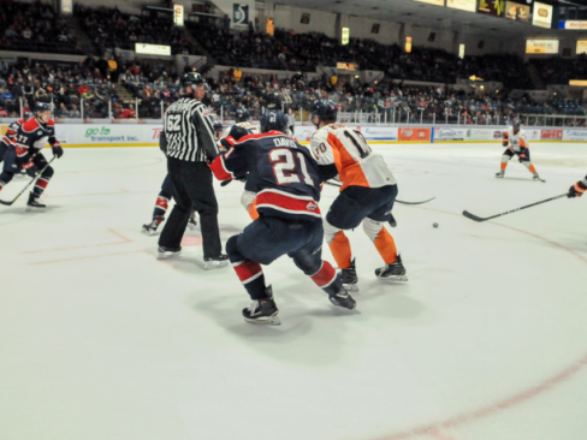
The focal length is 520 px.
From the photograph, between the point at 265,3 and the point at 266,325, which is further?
the point at 265,3

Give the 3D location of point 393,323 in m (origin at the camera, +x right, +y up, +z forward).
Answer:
(0.65, -0.68, 3.40)

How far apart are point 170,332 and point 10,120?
14.8m

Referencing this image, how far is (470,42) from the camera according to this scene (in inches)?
1646

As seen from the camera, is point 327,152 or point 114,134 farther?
point 114,134

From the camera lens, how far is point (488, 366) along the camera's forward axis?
2830 mm

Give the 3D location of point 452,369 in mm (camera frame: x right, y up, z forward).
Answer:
(844, -793, 2771)

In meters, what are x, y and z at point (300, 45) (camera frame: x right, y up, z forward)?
(0.41, 10.67, 31.47)

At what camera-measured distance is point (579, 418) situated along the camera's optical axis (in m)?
2.33

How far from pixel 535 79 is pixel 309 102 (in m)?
28.4

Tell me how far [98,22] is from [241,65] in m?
7.37

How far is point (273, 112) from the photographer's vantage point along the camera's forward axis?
3.27m

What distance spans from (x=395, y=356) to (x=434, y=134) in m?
21.7

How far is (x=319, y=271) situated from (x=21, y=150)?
17.1 ft

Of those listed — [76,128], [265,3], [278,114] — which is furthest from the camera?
[265,3]

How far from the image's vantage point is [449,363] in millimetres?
2843

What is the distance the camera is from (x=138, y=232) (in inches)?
229

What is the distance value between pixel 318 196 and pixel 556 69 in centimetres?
4461

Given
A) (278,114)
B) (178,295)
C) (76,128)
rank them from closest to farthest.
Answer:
(278,114)
(178,295)
(76,128)

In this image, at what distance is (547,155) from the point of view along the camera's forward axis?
18.6m

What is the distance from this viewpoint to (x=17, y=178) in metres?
9.78

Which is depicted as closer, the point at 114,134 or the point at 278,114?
the point at 278,114

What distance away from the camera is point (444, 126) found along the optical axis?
23525 mm
